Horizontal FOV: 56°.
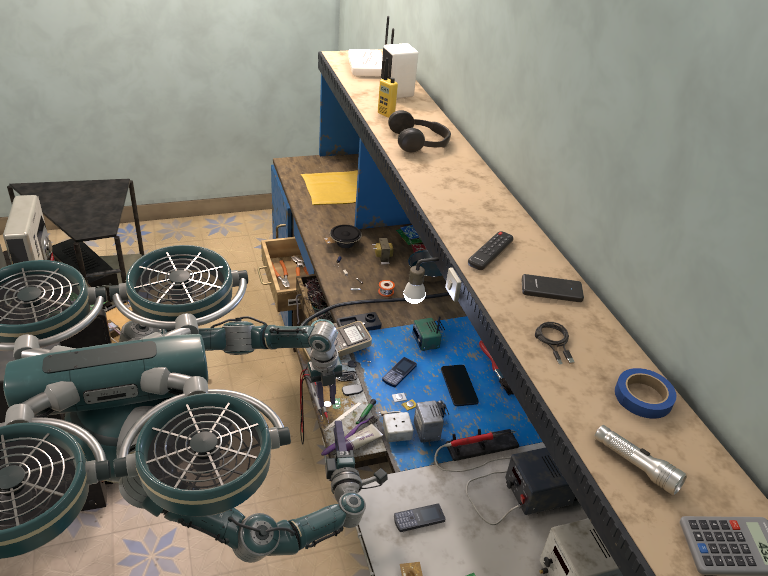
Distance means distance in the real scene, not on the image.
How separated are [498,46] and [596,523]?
1.323 meters

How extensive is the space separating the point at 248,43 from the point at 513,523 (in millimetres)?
2679

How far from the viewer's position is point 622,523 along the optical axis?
119.4cm

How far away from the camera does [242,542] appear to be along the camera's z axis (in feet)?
4.557

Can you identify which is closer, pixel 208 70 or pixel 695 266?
pixel 695 266

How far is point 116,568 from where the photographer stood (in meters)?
2.332

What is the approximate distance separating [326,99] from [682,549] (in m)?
2.199

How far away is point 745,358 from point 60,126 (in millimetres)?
3228

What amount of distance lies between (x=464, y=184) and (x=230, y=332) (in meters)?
0.776

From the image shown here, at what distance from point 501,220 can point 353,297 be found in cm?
61.0

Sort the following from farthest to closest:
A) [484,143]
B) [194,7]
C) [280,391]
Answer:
[194,7], [280,391], [484,143]

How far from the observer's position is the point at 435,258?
1.813m

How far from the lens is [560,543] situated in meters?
1.512

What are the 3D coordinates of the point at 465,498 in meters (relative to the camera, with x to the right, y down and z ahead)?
(0.196, 0.506, 1.737)

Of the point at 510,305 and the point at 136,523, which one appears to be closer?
the point at 510,305

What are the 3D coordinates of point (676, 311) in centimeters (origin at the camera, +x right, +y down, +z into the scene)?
(58.2, 4.7, 143.7)

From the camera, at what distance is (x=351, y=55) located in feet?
8.754

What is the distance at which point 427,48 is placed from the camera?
2511 millimetres

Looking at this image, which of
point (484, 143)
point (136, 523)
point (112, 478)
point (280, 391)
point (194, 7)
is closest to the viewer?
point (112, 478)

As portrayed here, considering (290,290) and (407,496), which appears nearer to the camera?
(407,496)

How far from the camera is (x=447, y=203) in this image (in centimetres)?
195.5

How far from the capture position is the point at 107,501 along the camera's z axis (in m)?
2.523

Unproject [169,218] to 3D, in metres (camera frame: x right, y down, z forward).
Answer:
(-1.168, -0.379, 3.935)
